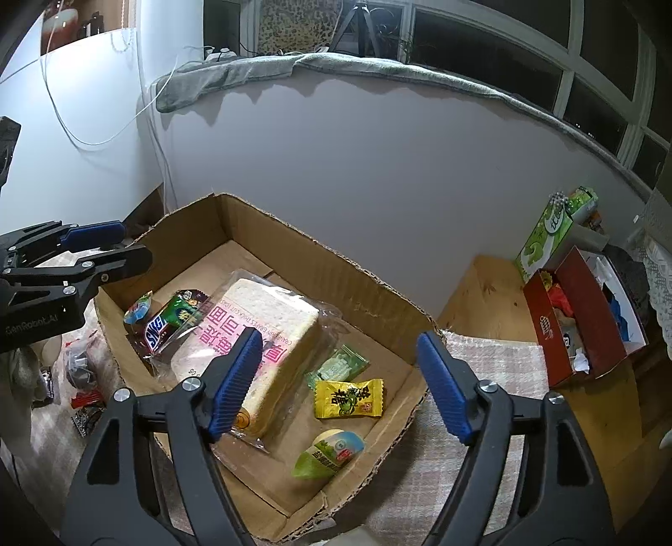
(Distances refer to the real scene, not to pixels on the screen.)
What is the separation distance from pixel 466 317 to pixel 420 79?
0.585 metres

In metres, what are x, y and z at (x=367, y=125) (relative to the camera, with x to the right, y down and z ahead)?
(0.063, -0.287, 0.475)

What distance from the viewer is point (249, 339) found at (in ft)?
0.330

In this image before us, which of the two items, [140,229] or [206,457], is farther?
[140,229]

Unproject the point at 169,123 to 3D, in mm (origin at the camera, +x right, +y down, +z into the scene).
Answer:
(-448, -378, 504)

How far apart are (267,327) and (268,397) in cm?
4.9

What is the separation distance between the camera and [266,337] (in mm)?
166

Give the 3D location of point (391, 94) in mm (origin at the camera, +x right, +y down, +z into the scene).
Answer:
(106, -335, 419)

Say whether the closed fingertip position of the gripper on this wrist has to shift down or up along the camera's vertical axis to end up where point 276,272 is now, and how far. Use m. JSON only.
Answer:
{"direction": "up", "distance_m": 0.029}

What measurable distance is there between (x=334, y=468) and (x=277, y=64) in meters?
0.607

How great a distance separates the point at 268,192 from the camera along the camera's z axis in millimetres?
628

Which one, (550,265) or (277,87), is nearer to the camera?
(277,87)

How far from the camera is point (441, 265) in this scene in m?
0.711

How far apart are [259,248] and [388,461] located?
8.70 inches

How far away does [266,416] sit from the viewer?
13.6cm

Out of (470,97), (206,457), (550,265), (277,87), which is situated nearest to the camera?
(206,457)

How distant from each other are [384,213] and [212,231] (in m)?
0.448

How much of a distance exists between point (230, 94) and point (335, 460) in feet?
2.115

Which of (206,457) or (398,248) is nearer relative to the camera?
(206,457)

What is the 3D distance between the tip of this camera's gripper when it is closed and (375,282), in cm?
5.8

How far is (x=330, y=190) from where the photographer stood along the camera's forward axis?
597mm

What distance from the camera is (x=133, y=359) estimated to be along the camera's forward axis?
142 millimetres

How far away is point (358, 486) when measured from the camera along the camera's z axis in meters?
0.086

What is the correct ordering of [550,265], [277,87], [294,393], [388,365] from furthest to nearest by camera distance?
[550,265], [277,87], [388,365], [294,393]

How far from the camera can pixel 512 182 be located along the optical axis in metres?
0.488

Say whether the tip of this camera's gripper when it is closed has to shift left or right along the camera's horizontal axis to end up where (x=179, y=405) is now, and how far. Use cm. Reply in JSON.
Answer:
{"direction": "left", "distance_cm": 4.8}

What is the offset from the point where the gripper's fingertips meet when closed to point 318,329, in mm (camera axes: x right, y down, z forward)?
(-15, 11, 56)
